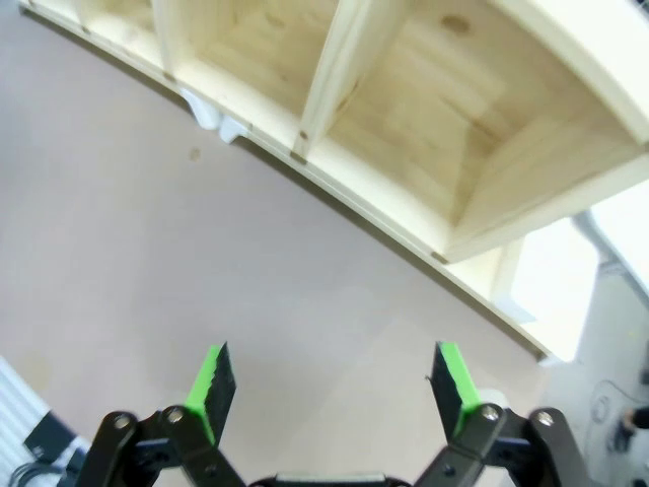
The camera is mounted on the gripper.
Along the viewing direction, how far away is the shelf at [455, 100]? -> I'd estimate 0.413 m.
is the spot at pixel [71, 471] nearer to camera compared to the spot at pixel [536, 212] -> nope
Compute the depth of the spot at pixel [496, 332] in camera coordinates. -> The camera is 0.461 m from the spot at pixel [496, 332].
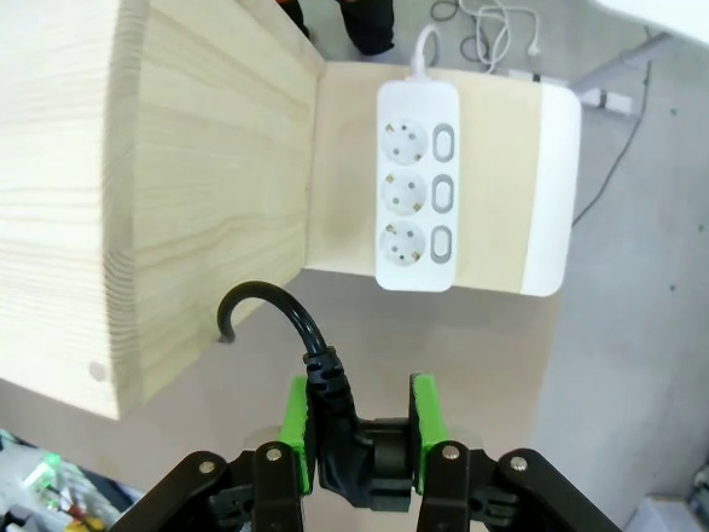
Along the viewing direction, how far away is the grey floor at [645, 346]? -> I'd estimate 1.315 m.
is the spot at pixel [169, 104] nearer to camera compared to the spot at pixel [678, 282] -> yep
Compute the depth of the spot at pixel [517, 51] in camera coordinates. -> The camera is 1.213 m from the spot at pixel [517, 51].
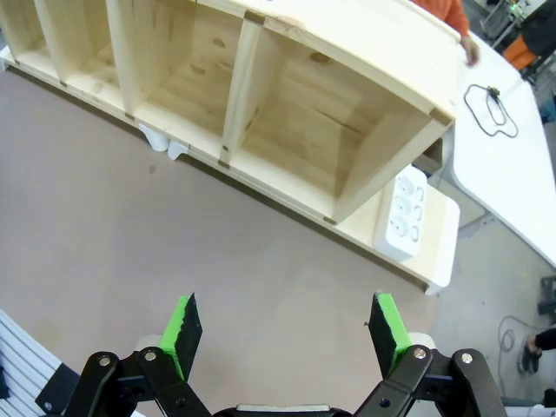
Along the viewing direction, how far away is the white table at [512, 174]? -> I'd estimate 0.836 m.
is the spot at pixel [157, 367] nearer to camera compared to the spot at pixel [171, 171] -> yep
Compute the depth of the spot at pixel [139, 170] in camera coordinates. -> The camera is 0.513 m from the spot at pixel [139, 170].
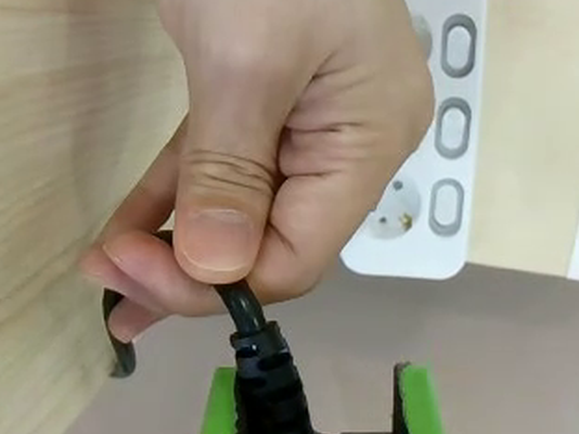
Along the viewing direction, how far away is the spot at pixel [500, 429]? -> I'd estimate 0.479 m.
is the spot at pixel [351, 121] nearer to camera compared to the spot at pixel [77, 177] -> yep
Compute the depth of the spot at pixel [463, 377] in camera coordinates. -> The camera is 0.472 m from the spot at pixel [463, 377].
